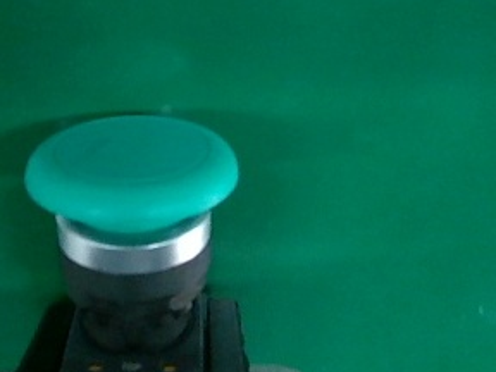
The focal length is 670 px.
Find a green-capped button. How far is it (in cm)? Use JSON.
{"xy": [128, 174], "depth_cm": 12.1}
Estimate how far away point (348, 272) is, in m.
0.16
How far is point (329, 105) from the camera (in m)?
0.15
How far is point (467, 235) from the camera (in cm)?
16.6
